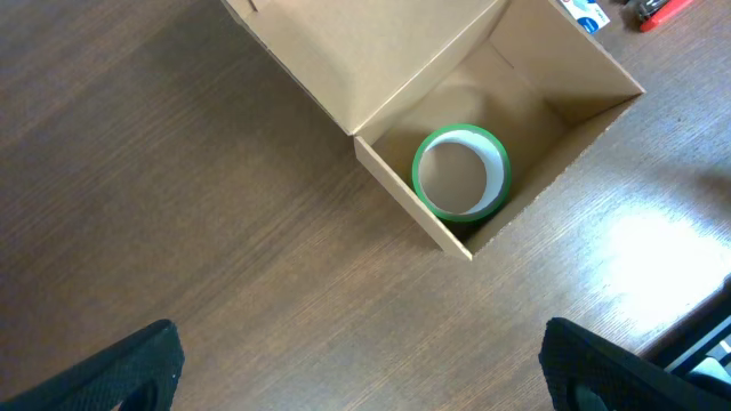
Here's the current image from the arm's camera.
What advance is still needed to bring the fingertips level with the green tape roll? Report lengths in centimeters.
Around 27.4 centimeters to go.
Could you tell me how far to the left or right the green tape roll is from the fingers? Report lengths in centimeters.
About 10.1 centimeters to the right, I think.
